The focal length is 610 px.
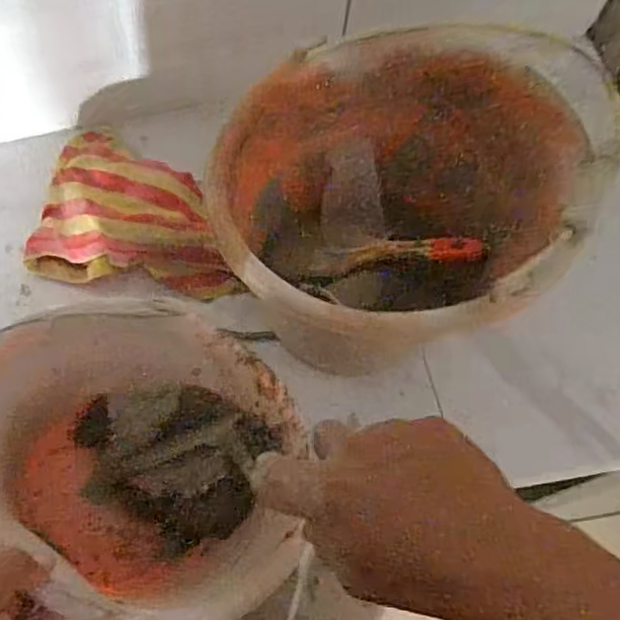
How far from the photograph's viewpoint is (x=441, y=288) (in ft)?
2.06

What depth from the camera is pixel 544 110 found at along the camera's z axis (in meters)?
0.58

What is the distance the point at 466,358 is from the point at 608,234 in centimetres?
21.5

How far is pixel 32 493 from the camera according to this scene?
484 mm

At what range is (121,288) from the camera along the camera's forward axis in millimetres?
631

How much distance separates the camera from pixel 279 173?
599 millimetres

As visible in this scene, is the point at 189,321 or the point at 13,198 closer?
the point at 189,321

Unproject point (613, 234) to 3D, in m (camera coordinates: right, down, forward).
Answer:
(0.305, -0.070, 0.727)

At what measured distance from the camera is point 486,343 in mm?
644

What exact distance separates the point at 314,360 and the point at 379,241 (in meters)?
0.13

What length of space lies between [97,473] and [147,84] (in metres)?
0.44

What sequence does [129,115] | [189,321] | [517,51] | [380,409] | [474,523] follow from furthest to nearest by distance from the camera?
[129,115] → [380,409] → [517,51] → [189,321] → [474,523]

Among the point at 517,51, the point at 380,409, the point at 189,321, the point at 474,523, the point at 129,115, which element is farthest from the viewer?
the point at 129,115

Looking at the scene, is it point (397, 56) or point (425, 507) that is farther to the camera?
point (397, 56)

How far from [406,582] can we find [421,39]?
1.528ft

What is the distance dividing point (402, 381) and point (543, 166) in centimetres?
22.0

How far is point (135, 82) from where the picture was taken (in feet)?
2.30

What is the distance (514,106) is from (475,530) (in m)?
0.42

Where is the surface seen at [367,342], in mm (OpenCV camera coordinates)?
(52, 37, 635)

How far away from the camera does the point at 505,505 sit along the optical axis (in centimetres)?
27.3

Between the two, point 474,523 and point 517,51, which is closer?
point 474,523

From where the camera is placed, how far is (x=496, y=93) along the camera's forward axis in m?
0.59

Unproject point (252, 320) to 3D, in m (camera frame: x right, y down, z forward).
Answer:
(-0.063, 0.014, 0.631)
